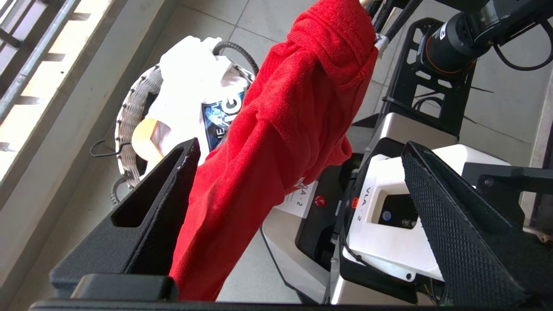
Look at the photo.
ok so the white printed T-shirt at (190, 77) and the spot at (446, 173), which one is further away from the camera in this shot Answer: The white printed T-shirt at (190, 77)
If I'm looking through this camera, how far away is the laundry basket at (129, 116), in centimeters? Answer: 65.3 cm
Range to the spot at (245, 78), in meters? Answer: 0.661 m
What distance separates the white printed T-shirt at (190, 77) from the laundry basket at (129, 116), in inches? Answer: 6.8 in
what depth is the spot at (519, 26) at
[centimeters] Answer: 40.5 cm
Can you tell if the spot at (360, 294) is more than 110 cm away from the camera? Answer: No
